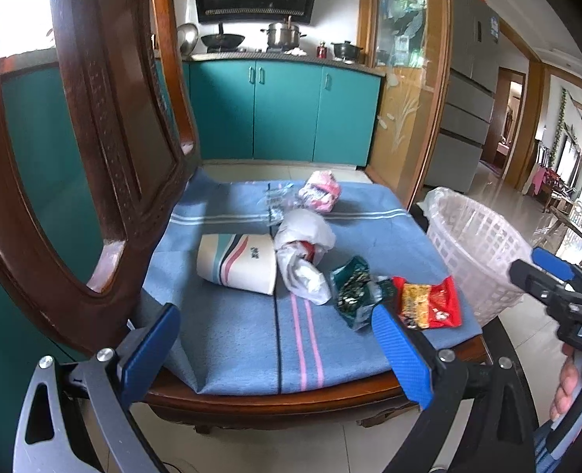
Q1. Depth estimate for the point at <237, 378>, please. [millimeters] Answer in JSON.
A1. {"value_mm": 174}

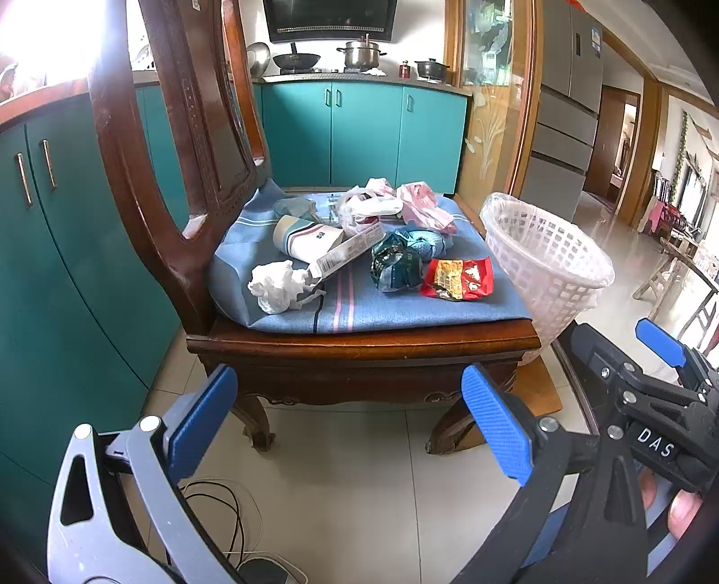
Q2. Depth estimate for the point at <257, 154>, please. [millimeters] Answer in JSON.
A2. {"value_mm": 494}

